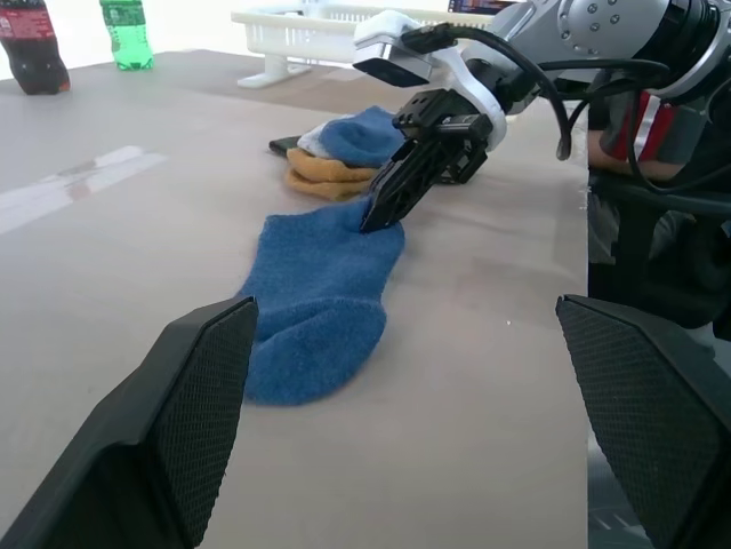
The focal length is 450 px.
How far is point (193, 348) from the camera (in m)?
0.07
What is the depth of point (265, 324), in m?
0.22
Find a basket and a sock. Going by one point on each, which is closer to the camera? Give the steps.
Basket: pixel (300, 31), depth ~ 54.6 cm
Sock: pixel (313, 168), depth ~ 35.5 cm
Depths: 35.5 < 54.6
Closer to the camera: sock
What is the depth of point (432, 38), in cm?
26.7
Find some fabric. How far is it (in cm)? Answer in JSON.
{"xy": [318, 277], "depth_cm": 25.1}
